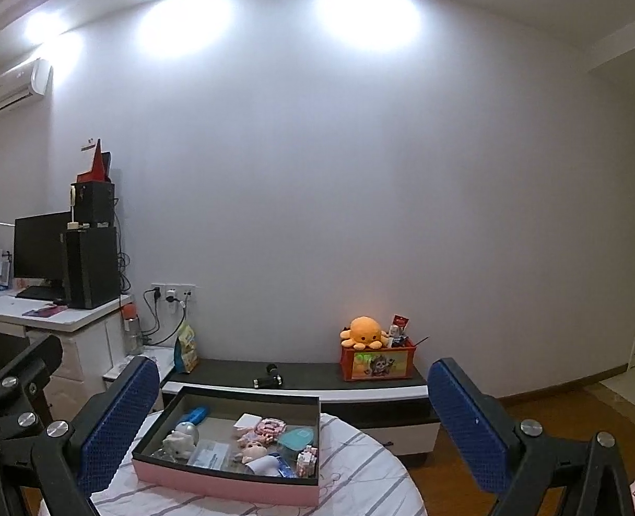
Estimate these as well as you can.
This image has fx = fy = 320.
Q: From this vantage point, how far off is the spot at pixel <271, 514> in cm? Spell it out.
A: thirty-three centimetres
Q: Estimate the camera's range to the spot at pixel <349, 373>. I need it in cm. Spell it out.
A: one hundred thirty-eight centimetres
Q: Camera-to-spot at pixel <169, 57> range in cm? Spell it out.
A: one hundred thirty-nine centimetres
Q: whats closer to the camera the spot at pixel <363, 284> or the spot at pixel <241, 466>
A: the spot at pixel <241, 466>
